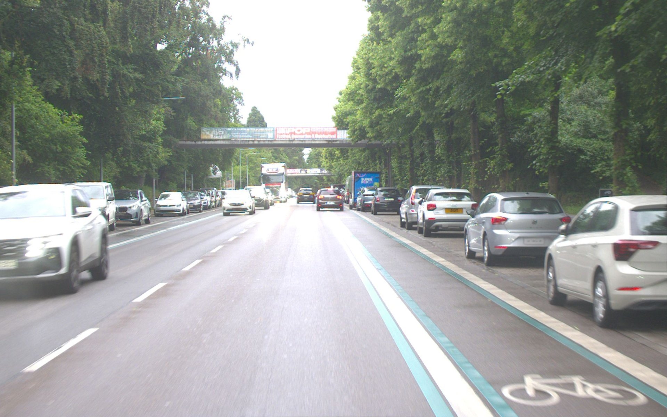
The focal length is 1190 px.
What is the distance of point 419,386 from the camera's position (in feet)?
30.0

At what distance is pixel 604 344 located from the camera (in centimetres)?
1158

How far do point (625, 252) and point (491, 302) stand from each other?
3200 millimetres

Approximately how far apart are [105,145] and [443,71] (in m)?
20.7

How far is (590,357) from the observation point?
1080 cm

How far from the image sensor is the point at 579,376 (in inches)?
381

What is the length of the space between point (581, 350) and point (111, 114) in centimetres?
5396

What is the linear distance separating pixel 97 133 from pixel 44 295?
4719 cm

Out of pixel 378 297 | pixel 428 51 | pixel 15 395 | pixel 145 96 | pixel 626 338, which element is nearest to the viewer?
pixel 15 395

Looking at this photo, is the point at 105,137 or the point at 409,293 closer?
the point at 409,293

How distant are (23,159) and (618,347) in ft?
124

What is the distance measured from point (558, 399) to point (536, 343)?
3023 millimetres

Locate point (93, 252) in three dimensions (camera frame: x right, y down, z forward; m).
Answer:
(-3.62, 0.72, 18.10)

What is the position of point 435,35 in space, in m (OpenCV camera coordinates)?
(3.65, -5.87, 41.71)

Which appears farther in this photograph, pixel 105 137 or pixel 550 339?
pixel 105 137

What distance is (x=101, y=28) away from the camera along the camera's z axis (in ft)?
119

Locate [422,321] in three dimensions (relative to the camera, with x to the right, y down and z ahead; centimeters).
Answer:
(103, 131, 1343)

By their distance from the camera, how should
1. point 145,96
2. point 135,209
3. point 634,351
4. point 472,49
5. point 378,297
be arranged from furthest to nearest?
point 145,96
point 135,209
point 472,49
point 378,297
point 634,351

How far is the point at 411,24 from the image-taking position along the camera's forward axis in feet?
148

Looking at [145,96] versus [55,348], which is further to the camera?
[145,96]

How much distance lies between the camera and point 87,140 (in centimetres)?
5410

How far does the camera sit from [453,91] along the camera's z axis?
173ft

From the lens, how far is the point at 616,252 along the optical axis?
509 inches
